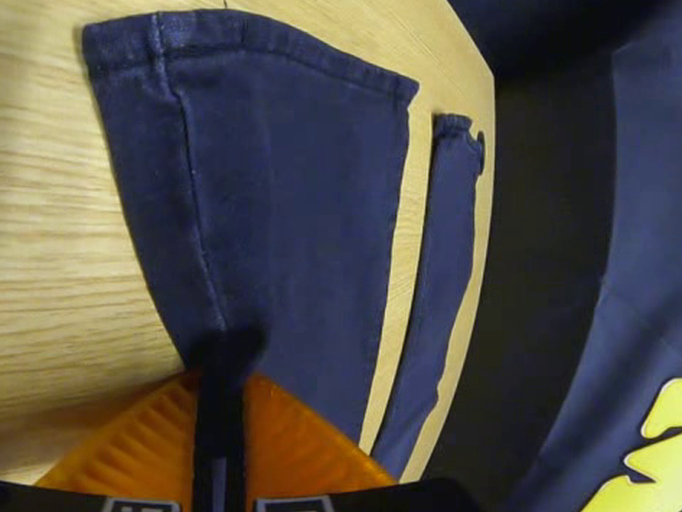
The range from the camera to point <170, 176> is 0.114 m.
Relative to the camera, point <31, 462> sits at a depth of 0.097 m.
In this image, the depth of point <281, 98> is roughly 0.149 m.
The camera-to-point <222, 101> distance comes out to 0.121 m.
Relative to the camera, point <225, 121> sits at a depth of 0.123 m.
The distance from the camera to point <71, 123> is 0.089 m.
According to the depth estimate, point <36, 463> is 0.099 m from the camera.
